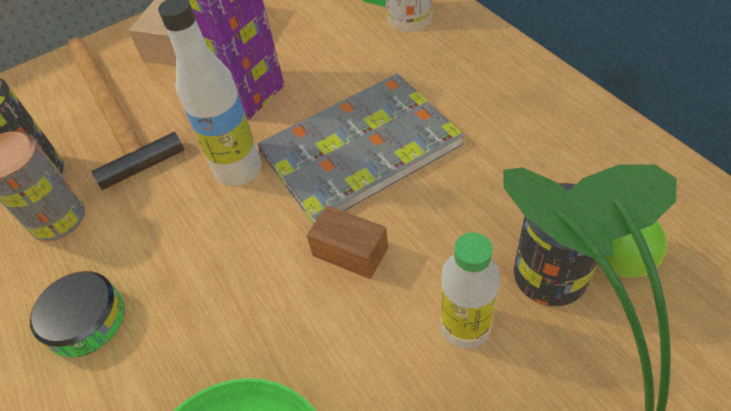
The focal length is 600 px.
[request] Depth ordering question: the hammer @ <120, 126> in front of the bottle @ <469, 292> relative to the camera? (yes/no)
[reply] No
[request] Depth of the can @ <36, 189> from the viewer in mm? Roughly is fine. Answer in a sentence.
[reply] The distance between the lens and the can @ <36, 189> is 637mm.
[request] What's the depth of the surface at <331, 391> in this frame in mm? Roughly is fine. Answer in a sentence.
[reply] The photo places the surface at <331, 391> at a depth of 562mm.
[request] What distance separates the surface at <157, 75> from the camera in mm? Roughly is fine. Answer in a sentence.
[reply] Seen from the camera, the surface at <157, 75> lies at a depth of 867mm.
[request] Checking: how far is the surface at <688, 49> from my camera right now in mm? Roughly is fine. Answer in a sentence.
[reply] In camera coordinates, the surface at <688, 49> has a depth of 851mm.
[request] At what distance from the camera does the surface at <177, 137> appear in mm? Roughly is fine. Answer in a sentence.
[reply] The depth of the surface at <177, 137> is 750mm.
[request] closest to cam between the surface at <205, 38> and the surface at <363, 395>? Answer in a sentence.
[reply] Between the surface at <205, 38> and the surface at <363, 395>, the lens is nearest to the surface at <363, 395>.
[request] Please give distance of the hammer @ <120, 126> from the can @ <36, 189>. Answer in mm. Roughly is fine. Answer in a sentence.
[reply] Measured point to point, the hammer @ <120, 126> and the can @ <36, 189> are 162mm apart.
